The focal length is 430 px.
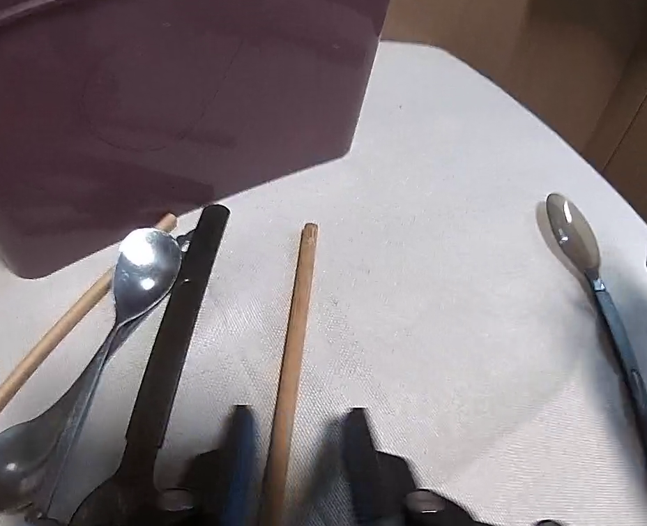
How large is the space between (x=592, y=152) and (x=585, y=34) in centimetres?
33.0

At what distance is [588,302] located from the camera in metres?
0.19

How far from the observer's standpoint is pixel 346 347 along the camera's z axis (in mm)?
150

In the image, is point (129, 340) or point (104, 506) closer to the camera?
point (104, 506)

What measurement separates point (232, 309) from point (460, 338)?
88 millimetres

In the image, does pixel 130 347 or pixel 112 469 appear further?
pixel 130 347

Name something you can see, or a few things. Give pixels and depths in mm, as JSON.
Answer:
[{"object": "wooden chopstick", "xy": [291, 351], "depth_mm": 146}, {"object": "maroon utensil caddy", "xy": [155, 93], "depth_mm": 128}, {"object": "black-handled utensil", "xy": [176, 337], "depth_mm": 139}, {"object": "black-handled spoon", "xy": [609, 312], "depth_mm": 180}]

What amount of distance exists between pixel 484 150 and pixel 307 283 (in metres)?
0.16

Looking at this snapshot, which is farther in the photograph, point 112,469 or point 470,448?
point 470,448

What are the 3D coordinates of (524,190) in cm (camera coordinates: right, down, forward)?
(12.0, -4.5, 23.4)

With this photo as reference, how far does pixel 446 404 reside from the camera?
142 millimetres

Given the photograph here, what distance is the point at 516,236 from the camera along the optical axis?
0.676 feet

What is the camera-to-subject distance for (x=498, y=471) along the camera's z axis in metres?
0.13

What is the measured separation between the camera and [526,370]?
0.512 ft

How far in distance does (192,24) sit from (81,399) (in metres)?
0.13

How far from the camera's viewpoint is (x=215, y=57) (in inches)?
5.20

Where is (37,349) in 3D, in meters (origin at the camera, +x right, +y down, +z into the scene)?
(-0.102, 0.029, 0.126)

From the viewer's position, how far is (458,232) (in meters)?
0.20
